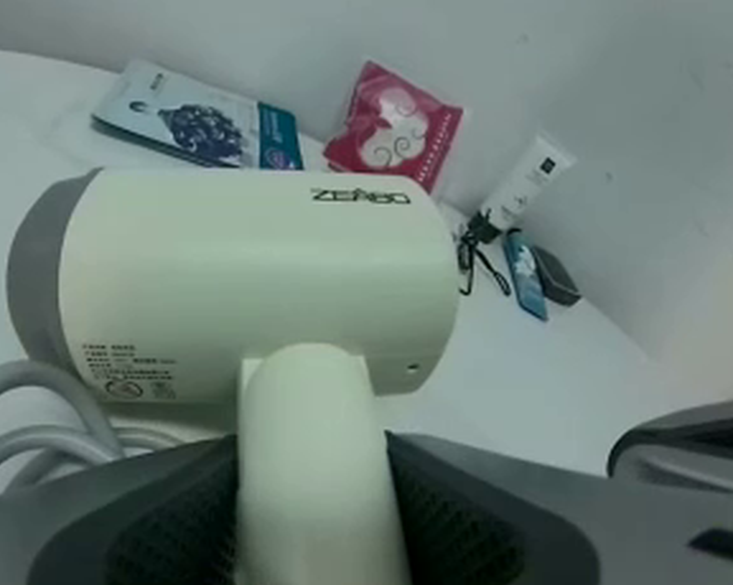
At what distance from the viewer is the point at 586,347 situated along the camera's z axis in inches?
16.91

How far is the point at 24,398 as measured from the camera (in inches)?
4.09

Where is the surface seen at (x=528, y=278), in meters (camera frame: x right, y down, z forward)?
(0.171, -0.013, 0.402)

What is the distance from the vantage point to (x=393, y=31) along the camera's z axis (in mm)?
280

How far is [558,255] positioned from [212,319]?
1.467 feet

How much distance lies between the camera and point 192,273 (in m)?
0.088

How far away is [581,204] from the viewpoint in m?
0.405

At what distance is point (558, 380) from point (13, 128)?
18.70 inches

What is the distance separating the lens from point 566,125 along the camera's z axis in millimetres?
345

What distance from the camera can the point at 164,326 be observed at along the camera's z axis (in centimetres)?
8.9

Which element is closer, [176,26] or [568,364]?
[176,26]

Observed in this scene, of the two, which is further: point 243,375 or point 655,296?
point 655,296

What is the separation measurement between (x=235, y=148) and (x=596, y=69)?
13.30 inches

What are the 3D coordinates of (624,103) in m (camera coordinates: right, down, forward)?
(0.264, -0.179, 0.330)

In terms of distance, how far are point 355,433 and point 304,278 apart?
0.132 feet

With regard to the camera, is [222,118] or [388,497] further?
[222,118]

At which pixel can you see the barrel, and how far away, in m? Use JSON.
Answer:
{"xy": [248, 281], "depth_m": 0.092}

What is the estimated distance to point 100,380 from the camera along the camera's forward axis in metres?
0.090
